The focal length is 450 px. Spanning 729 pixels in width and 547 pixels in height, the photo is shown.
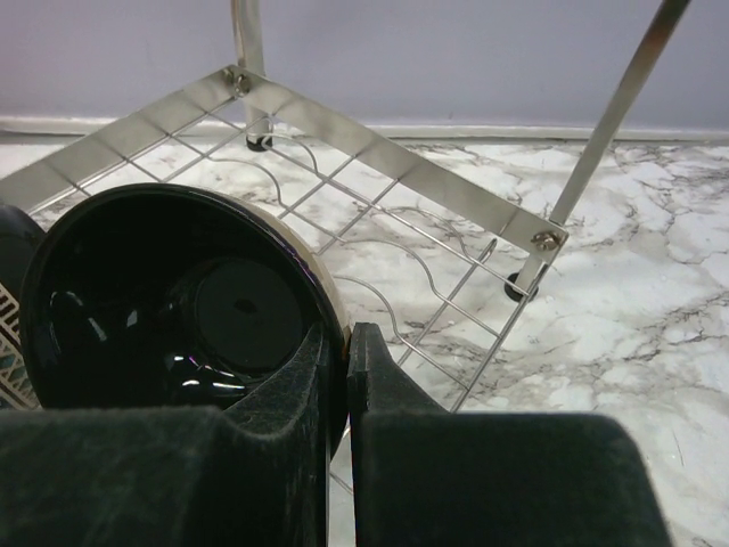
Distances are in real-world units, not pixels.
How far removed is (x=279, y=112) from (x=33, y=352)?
0.261m

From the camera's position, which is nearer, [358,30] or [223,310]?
[223,310]

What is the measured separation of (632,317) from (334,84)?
1.052 ft

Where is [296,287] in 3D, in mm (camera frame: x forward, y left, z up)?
(160, 25, -4)

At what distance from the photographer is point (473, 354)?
296 mm

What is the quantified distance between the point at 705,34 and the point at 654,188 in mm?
150

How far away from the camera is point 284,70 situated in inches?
15.89

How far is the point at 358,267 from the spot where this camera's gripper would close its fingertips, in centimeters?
18.5

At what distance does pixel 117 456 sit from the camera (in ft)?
0.106

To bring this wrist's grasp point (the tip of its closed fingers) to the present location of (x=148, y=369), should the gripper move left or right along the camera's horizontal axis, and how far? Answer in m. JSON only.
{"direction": "left", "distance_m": 0.077}

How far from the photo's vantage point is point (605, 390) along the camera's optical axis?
0.287 meters

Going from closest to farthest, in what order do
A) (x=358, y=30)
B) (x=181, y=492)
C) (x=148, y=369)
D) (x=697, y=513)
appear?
(x=181, y=492)
(x=148, y=369)
(x=697, y=513)
(x=358, y=30)

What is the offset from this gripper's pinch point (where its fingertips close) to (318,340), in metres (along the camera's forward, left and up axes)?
(-0.026, 0.006, 0.001)

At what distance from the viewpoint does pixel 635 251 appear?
1.195ft

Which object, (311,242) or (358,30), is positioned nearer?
(311,242)

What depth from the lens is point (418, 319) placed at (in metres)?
0.309

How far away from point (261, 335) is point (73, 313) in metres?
0.065

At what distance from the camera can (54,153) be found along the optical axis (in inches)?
10.87

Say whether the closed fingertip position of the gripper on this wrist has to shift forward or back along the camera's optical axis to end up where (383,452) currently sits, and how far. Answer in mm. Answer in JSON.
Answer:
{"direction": "back", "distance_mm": 116}

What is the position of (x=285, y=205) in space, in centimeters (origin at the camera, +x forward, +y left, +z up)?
(36.2, 6.6, 5.6)

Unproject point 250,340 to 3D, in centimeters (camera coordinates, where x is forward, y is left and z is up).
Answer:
(17.5, 4.5, -2.5)

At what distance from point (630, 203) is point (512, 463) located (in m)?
0.440

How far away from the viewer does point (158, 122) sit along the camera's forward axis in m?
0.321

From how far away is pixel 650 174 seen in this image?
0.428m

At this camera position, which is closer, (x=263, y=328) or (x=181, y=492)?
(x=181, y=492)

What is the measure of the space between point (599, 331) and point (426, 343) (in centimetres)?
12.6

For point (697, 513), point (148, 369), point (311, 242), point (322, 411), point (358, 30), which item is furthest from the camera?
point (358, 30)
